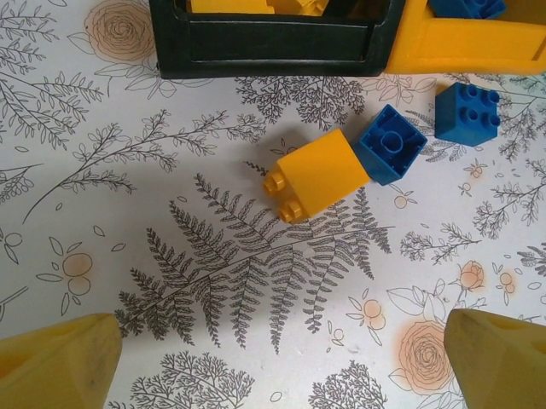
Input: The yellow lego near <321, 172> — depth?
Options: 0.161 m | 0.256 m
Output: 0.161 m
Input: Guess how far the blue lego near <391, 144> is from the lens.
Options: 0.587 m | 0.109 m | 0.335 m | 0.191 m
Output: 0.191 m
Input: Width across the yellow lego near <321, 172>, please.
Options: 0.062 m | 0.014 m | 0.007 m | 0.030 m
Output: 0.030 m
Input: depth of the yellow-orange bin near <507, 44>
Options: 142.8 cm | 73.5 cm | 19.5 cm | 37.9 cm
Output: 19.5 cm
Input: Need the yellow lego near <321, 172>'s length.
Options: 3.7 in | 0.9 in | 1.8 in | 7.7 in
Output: 1.8 in
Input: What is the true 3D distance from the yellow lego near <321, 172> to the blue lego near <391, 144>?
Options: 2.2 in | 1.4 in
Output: 2.2 in
